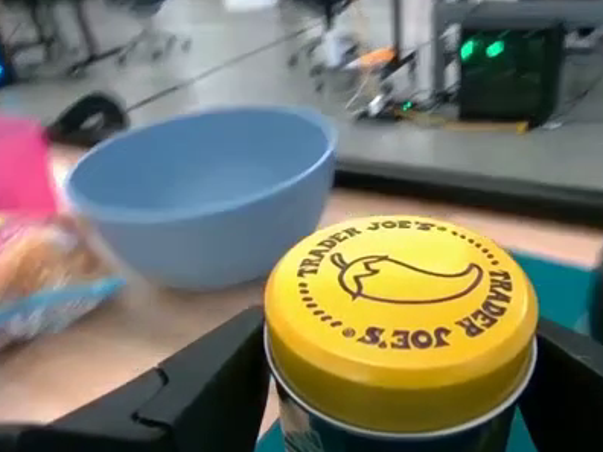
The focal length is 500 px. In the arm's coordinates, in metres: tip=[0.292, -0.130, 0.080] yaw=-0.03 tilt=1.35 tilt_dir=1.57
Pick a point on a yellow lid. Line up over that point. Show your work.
Yellow lid: pixel (401, 305)
Spot straight below the gripper: (394, 328)
Offset right in the image ~ 0.001 m
Offset up in the image ~ -0.021 m (measured parallel to the ground, though from here the point appears above the landing spot)
Image right, in the arm's axes = (cos(yaw), sin(yaw)) = (cos(-0.03), sin(-0.03)) = (1.000, -0.030)
Image up, in the arm's axes = (-sin(yaw), cos(yaw)) = (0.030, 1.000)
Move = offset right * image right + offset up * image up = 0.001 * (1.000, -0.030) + (-0.021) * (0.030, 1.000) = (0.000, -0.021) m
Target = tip + move = (0.292, -0.130) + (0.000, -0.021) = (0.292, -0.151) m
Distance to move = sqrt(0.000**2 + (-0.021)**2) = 0.021 m
Lined up before the move (within 0.02 m)? 0.021 >= 0.02, so no
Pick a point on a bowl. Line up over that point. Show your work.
Bowl: pixel (198, 190)
Spot straight below the gripper: (394, 328)
Offset right in the image ~ -0.123 m
Offset up in the image ~ 0.227 m
Image right, in the arm's axes = (cos(yaw), sin(yaw)) = (cos(-0.03), sin(-0.03)) = (1.000, -0.030)
Image up, in the arm's axes = (-sin(yaw), cos(yaw)) = (0.030, 1.000)
Move = offset right * image right + offset up * image up = -0.123 * (1.000, -0.030) + 0.227 * (0.030, 1.000) = (-0.116, 0.231) m
Target = tip + move = (0.292, -0.130) + (-0.116, 0.231) = (0.176, 0.101) m
Distance to move = sqrt((-0.116)**2 + 0.231**2) = 0.258 m
Lined up before the move (within 0.02 m)? 0.258 >= 0.02, so no
